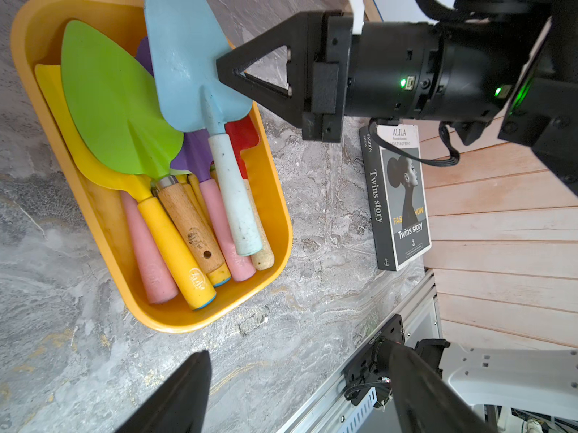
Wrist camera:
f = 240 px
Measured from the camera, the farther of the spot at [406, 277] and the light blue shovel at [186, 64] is the spot at [406, 277].
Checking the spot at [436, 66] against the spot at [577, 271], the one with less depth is the spot at [436, 66].
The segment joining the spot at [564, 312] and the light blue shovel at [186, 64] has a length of seventy-eight centimetres.
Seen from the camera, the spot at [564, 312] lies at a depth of forty-eight centimetres.
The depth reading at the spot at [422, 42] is fourteen centimetres.
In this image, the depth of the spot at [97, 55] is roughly eighteen centimetres.
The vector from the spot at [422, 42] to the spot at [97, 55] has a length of twenty-two centimetres.
